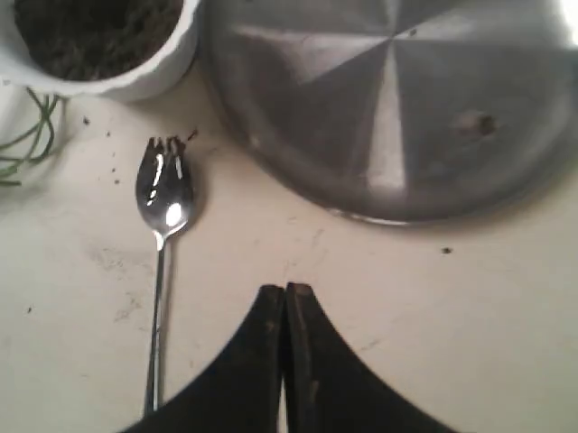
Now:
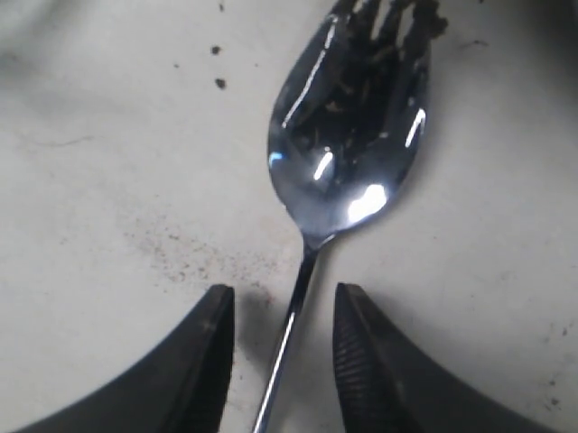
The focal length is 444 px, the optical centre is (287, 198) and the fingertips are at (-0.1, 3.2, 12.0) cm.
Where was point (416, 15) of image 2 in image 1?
[177, 143]
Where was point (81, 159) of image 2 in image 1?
[64, 221]
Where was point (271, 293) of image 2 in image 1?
[152, 268]
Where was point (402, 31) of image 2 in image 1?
[174, 149]
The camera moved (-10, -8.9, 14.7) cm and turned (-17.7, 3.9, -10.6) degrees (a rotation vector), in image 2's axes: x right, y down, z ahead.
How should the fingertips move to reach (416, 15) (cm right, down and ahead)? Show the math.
Same point in image 1: (177, 143)
Lens distortion: small
Without the rotation = (177, 143) rotated by (17.7, -3.9, 10.6) degrees = (159, -35)
Parallax in x = 159 - 416 = -257 px
Pixels from centre = 159 - 287 = -128 px
Depth = (focal length * move right - pixels from centre * move ahead) / parallax = (444 * (-10) - (-128) * 14.7) / (-257) = (-4440 - (-1881.6)) / (-257) = -2558.4 / (-257) = 10.0 cm
Right of the camera = (x - centre x) * depth / focal length = (416 - 287) * 10.0 / 444 = 2.9 cm
Down from the camera = (y - centre y) * depth / focal length = (15 - 198) * 10.0 / 444 = -4.1 cm
Offset = (right, down, depth) - fingertips = (2.9, -4.1, 10.0) - (-0.1, 3.2, 12.0) = (3.0, -7.3, -2.0) cm
If I closed now, would that point be between the fingertips? no
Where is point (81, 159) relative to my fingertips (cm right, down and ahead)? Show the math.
Same point in image 1: (64, 221)
Lens distortion: small
Without the rotation = (64, 221) rotated by (17.7, -3.9, 10.6) degrees = (25, 31)
Parallax in y = 31 - 159 = -128 px
Pixels from centre = 31 - 198 = -167 px
Depth = (focal length * move down - pixels from centre * move ahead) / parallax = (444 * (-8.9) - (-167) * 14.7) / (-128) = (-3951.6 - (-2454.9)) / (-128) = -1496.7 / (-128) = 11.7 cm
Right of the camera = (x - centre x) * depth / focal length = (81 - 287) * 11.7 / 444 = -5.4 cm
Down from the camera = (y - centre y) * depth / focal length = (159 - 198) * 11.7 / 444 = -1.0 cm
Offset = (right, down, depth) - fingertips = (-5.4, -1.0, 11.7) - (-0.1, 3.2, 12.0) = (-5.3, -4.2, -0.3) cm
If I closed now, would that point be between the fingertips? no
